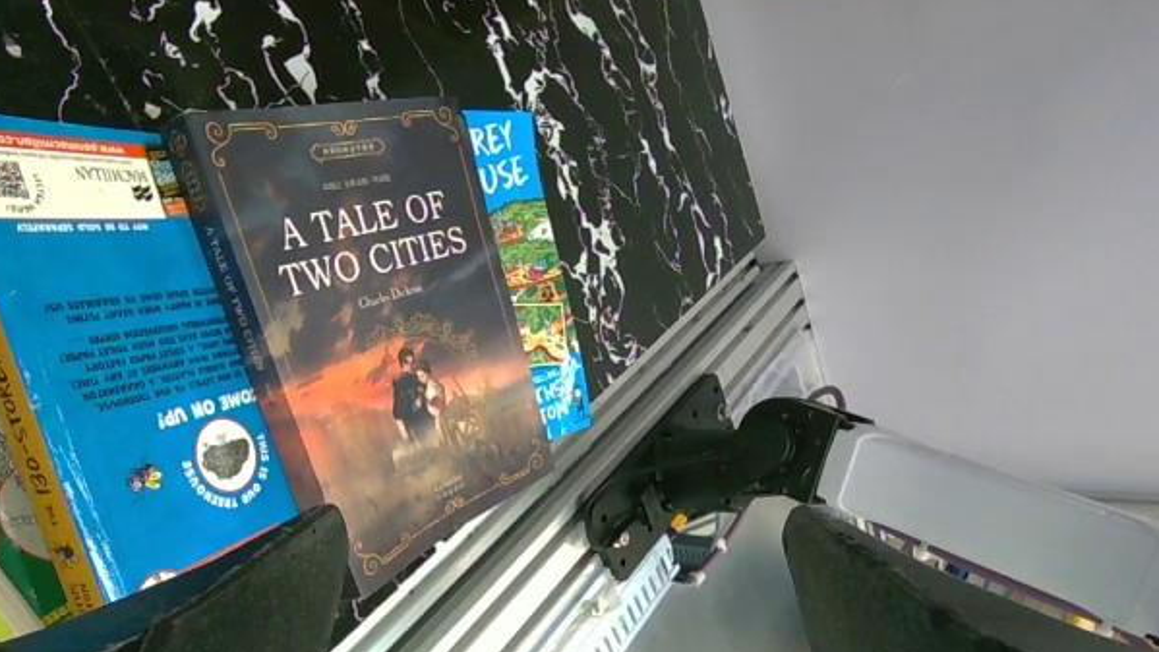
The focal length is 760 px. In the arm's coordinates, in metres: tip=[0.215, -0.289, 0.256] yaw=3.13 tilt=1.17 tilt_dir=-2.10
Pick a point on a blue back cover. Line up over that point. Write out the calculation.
Blue back cover: pixel (99, 279)
Going straight down, the gripper lands at: (172, 491)
Error right in the picture ≈ -0.026 m
Error up in the picture ≈ 0.075 m
Picture right, in the arm's axes = (cos(yaw), sin(yaw)) = (cos(3.13), sin(3.13)) = (-1.000, 0.012)
Picture up, in the arm's axes = (-sin(yaw), cos(yaw)) = (-0.012, -1.000)
Move = error right × picture right + error up × picture up = -0.026 × (-1.000, 0.012) + 0.075 × (-0.012, -1.000) = (0.025, -0.075) m
New position = tip + move = (0.215, -0.289) + (0.025, -0.075) = (0.240, -0.364) m
Distance to move = √(0.025² + (-0.075)²) = 0.079 m
Lined up to begin with (within 0.02 m)? 0.079 ≥ 0.02, so no
